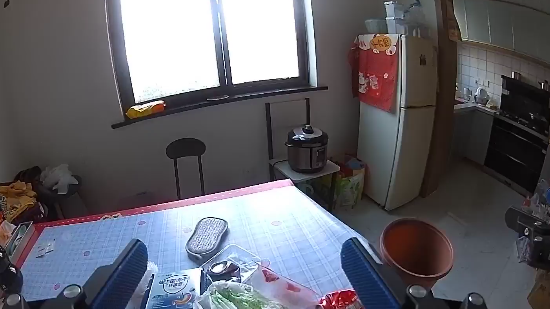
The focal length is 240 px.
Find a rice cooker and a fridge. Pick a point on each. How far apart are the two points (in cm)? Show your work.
Rice cooker: at (306, 152), depth: about 148.2 cm
Fridge: at (397, 119), depth: about 140.6 cm
Difference across the image: about 71.5 cm
Depth difference = 148.2 - 140.6 = 7.6 cm
Distance = sqrt(difference across the image^2 + depth difference^2) = sqrt(71.5^2 + 7.6^2) = 71.9 cm
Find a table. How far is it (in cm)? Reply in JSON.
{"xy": [283, 220], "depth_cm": 71.0}
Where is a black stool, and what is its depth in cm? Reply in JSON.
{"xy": [185, 148], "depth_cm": 139.6}
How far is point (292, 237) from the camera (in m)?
0.64
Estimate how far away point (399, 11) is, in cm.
112.4
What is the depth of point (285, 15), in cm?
157.7
